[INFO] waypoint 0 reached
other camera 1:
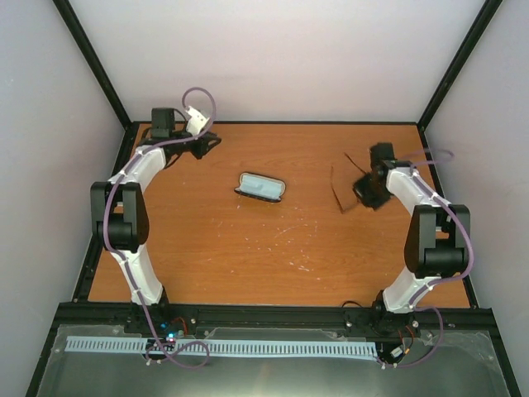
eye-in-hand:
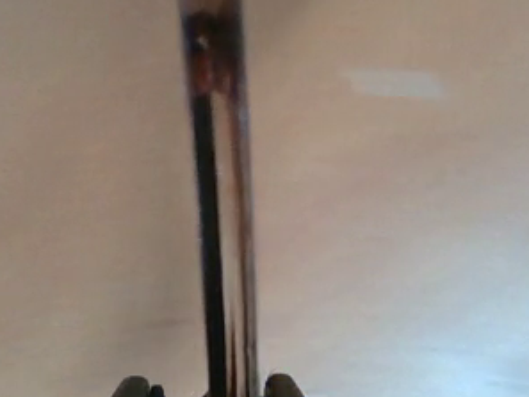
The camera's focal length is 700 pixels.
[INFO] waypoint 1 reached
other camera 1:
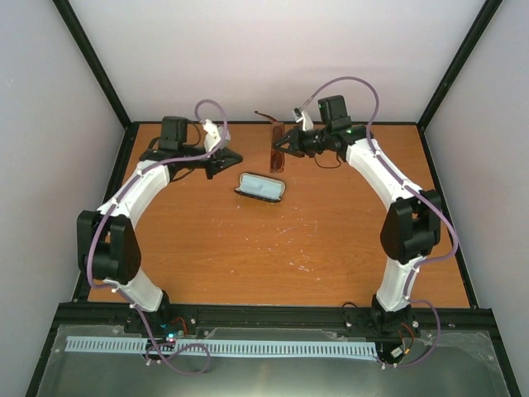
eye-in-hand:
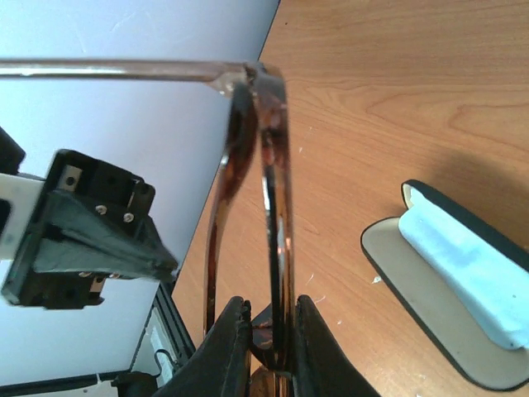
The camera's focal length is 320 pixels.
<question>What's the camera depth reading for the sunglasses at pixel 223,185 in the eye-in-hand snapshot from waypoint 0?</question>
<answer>Approximately 14.9 cm.</answer>
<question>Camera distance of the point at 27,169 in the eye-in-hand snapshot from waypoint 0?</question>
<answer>The depth is 15.6 cm.</answer>
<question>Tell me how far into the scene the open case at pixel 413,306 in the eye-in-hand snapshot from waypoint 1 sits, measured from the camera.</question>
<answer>It's about 25.9 cm away.</answer>
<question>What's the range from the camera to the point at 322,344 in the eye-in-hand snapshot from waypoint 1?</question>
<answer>Somewhere near 6.5 cm.</answer>
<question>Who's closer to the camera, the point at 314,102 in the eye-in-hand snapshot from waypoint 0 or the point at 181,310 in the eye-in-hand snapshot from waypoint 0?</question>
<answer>It's the point at 314,102 in the eye-in-hand snapshot from waypoint 0.</answer>
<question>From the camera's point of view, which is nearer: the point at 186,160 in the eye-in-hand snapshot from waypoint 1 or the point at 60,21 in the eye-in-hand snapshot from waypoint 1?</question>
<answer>The point at 60,21 in the eye-in-hand snapshot from waypoint 1 is nearer the lens.</answer>
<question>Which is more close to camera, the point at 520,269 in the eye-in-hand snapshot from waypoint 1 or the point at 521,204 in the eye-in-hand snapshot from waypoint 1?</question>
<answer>It's the point at 520,269 in the eye-in-hand snapshot from waypoint 1.</answer>
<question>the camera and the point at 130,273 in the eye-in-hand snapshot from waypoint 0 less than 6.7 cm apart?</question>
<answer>no</answer>
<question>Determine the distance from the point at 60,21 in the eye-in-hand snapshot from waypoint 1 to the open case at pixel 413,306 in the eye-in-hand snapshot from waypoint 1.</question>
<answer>Estimated: 64.2 cm.</answer>
